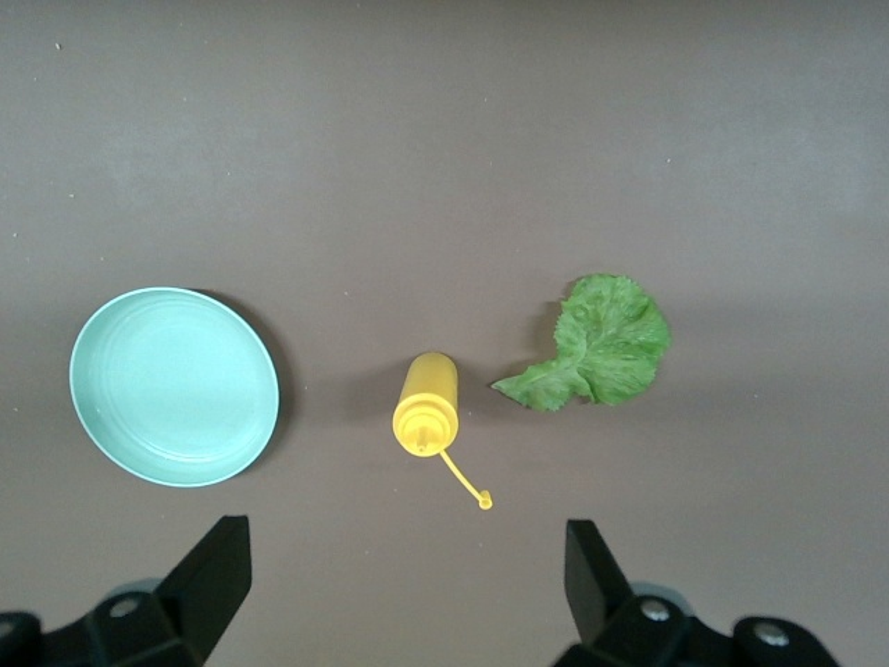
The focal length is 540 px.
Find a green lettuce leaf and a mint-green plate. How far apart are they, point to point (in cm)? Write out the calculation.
Green lettuce leaf: at (613, 332), depth ≈ 50.1 cm
Mint-green plate: at (174, 381), depth ≈ 52.2 cm
Gap across the image ≈ 42.4 cm
Depth gap = 52.2 - 50.1 = 2.1 cm
Straight-line distance = √(gap across the image² + depth gap²) = √(42.4² + 2.1²) = 42.5 cm
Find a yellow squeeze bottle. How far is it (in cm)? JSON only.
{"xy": [424, 420], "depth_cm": 37.3}
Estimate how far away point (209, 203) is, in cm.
48.9
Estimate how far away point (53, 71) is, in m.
0.467
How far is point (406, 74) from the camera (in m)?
0.462
